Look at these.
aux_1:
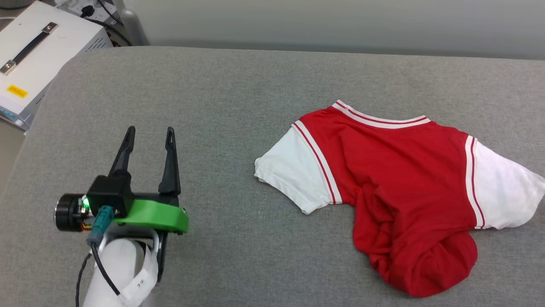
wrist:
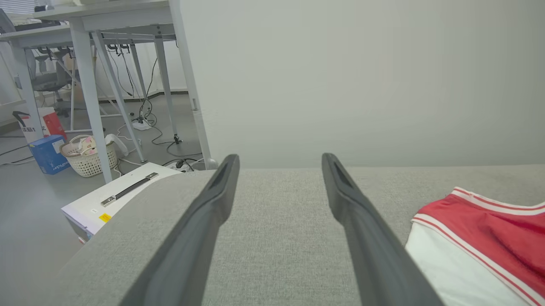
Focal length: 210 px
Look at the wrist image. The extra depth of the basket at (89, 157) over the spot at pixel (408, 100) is 19.0 inches.
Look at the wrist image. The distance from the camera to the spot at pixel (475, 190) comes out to 12.1 inches.
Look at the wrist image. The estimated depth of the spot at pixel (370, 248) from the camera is 2.5 inches.
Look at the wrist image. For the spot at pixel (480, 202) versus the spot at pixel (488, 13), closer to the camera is the spot at pixel (480, 202).
